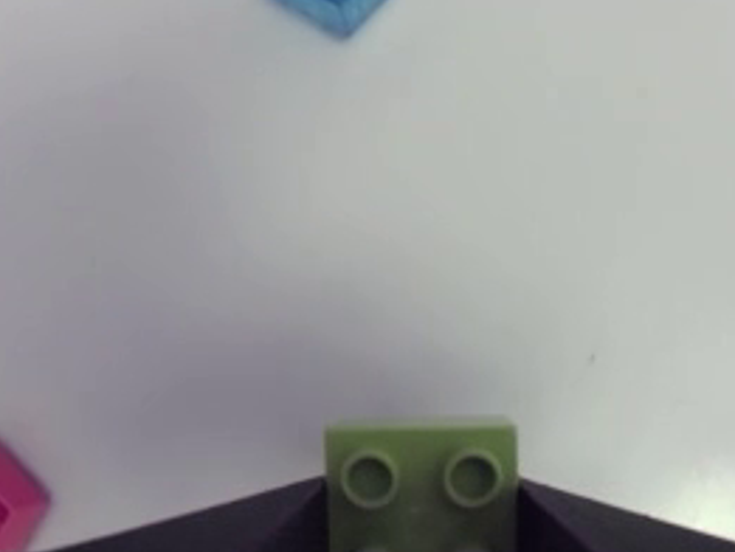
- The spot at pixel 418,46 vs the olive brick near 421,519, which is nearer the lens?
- the olive brick near 421,519
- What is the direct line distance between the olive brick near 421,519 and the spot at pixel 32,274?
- ~14.9 centimetres
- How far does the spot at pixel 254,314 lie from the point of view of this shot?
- ~17.2 centimetres
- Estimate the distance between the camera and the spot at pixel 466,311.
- ~16.6 centimetres
